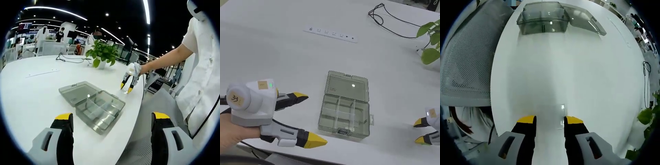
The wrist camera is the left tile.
Measure the straight-line distance from the box seen at (99, 108) to the point at (74, 92).
=> approximately 4.7 inches
Measure the straight-line distance from the point at (159, 84) to the point at (110, 67).
=> approximately 99.7 inches
Measure the straight-line distance from the point at (76, 131) to the point at (170, 95).
=> approximately 15.1 inches
